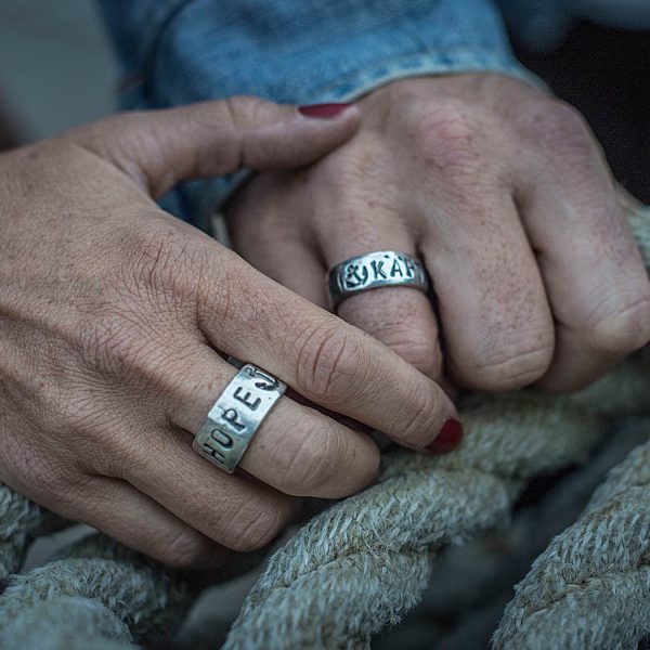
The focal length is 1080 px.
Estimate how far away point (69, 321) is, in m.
0.203
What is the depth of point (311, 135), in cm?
23.2
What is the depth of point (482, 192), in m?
0.223
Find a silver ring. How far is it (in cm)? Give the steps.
Pixel: (237, 416)
Endpoints: (209, 460), (265, 372)
Size in the image = √((265 − 209)² + (460 − 372)²) = 104 px
Actual size ≈ 1.9 cm
Distance from the camera = focal length × actual size / size in the image = 1080 × 1.9 / 104 = 19.7 cm
